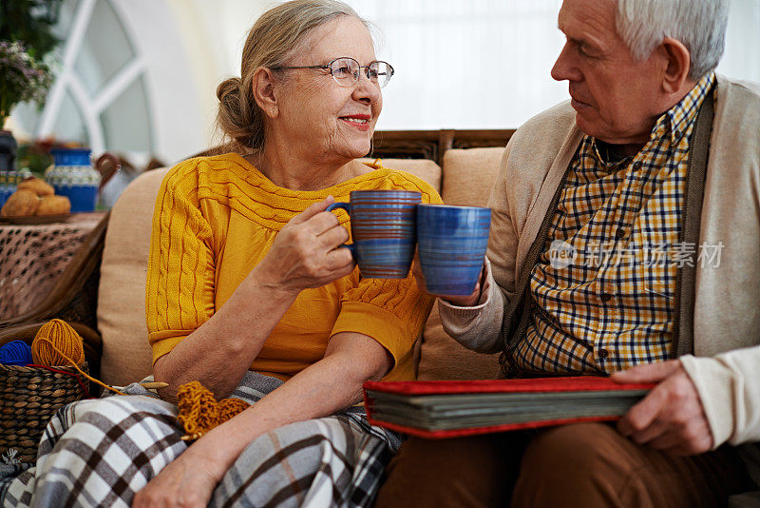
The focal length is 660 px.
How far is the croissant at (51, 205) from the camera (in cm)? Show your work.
Endpoints: (38, 206), (70, 205)
Actual size ≈ 10.1 cm
Size in the image = sqrt((70 - 38)^2 + (206 - 205)^2) = 32 px
Depth = focal length * actual size / size in the image = 660 * 10.1 / 32 = 208.3 cm
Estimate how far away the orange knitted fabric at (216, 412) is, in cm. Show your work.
Endpoints: (177, 405), (250, 405)
Actual size ≈ 11.8 cm
Size in the image = 250 - 177 = 73 px
Depth = focal length * actual size / size in the image = 660 * 11.8 / 73 = 106.7 cm
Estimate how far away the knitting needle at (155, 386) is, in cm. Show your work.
Endpoints: (140, 385), (168, 384)
Actual size ≈ 4.9 cm
Size in the image = sqrt((168 - 140)^2 + (385 - 384)^2) = 28 px
Depth = focal length * actual size / size in the image = 660 * 4.9 / 28 = 115.5 cm
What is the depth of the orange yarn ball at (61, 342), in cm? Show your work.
Endpoints: (31, 346), (83, 346)
Actual size ≈ 11.2 cm
Size in the image = 83 - 31 = 52 px
Depth = focal length * actual size / size in the image = 660 * 11.2 / 52 = 142.2 cm
